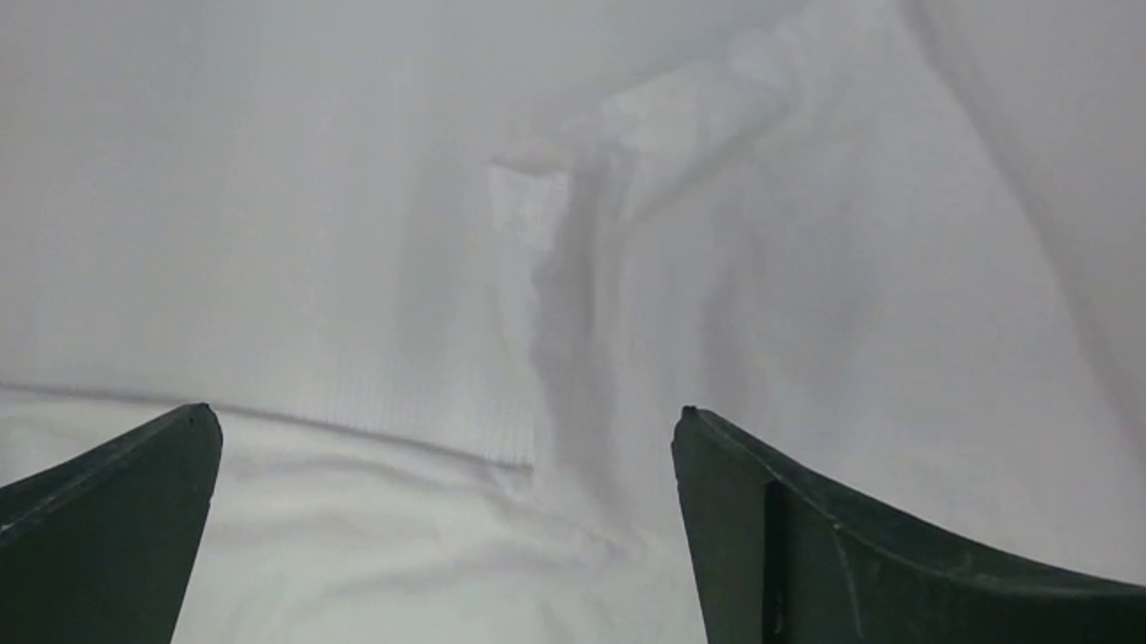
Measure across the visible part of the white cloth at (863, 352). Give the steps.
Actual size ~ 16.2 cm
Edge pixels: (556, 506), (1045, 262)
Apparent size = sqrt((1045 - 556)**2 + (506 - 262)**2) = 546 px
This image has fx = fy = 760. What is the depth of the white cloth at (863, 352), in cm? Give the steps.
Distance from the camera = focal length * actual size / apparent size = 760 * 16.2 / 546 = 22.5 cm
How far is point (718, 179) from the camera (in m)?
0.246
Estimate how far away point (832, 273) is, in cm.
23.1
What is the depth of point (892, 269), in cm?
22.4
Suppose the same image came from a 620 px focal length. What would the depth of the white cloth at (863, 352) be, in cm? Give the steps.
Distance from the camera = focal length * actual size / apparent size = 620 * 16.2 / 546 = 18.4 cm
